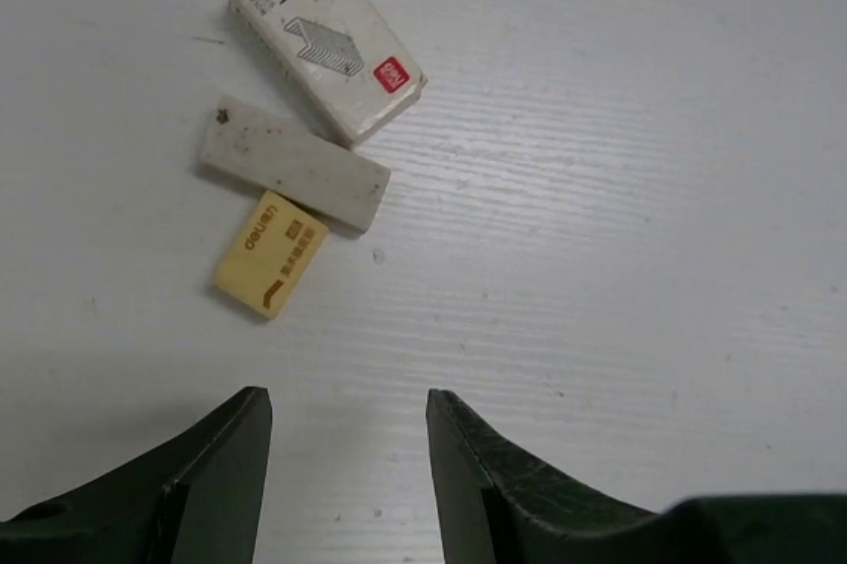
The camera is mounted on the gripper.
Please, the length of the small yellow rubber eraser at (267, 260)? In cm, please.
The estimate for the length of the small yellow rubber eraser at (267, 260) is 3.2 cm.
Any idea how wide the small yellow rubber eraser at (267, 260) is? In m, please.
The width of the small yellow rubber eraser at (267, 260) is 0.022 m.
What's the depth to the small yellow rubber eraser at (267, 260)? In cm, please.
The small yellow rubber eraser at (267, 260) appears at a camera distance of 17.2 cm.
